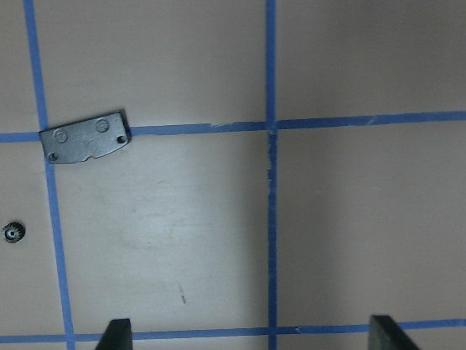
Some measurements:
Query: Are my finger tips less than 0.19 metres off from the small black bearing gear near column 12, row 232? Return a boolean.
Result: false
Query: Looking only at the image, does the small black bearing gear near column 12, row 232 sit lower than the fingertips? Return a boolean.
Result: false
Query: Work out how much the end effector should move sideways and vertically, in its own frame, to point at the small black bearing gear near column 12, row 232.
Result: 0.242 metres to the left / 0.025 metres down
